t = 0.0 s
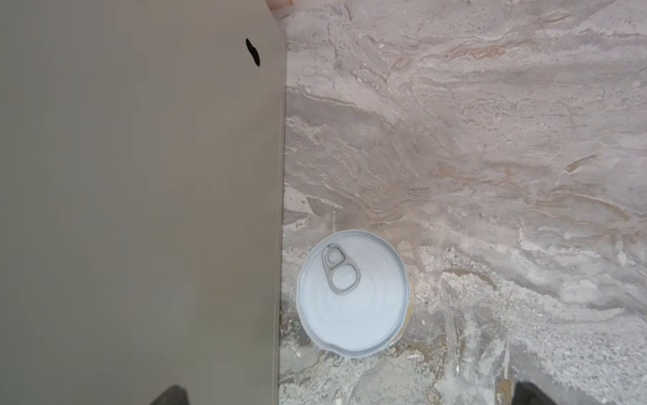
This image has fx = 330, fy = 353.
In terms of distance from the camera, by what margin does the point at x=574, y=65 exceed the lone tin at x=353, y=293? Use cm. About 6.0 cm.
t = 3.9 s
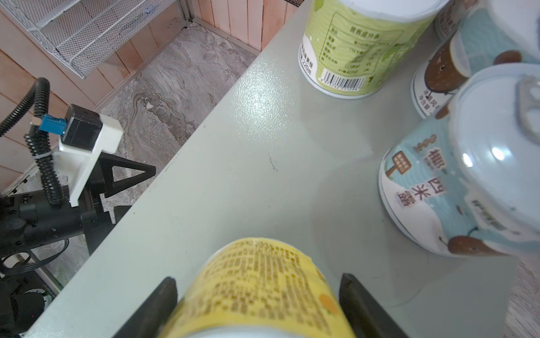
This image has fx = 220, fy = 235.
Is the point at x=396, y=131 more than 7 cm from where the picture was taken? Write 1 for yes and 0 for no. 1
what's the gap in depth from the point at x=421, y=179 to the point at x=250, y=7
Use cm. Just about 46.0 cm.
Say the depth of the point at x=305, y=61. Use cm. It's 16.7 cm away.
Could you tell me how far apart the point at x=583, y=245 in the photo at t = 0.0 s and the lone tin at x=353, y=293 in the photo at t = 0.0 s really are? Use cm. Estimated: 17.5 cm.
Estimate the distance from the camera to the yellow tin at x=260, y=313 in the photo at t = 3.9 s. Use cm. It's roughly 6.5 cm from the lens.
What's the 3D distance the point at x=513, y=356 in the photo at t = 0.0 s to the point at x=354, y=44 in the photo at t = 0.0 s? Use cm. Approximately 30.5 cm.
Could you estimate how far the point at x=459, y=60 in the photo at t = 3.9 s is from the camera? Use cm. It's roughly 13.5 cm from the lens.
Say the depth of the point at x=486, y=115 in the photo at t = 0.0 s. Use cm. Its depth is about 28.1 cm.
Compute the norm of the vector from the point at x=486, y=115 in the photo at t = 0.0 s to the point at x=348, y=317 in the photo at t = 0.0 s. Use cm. My estimate is 20.4 cm.
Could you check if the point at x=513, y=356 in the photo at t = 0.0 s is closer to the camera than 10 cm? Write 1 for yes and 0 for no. 0
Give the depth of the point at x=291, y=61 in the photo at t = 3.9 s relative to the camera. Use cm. Roughly 17.9 cm.
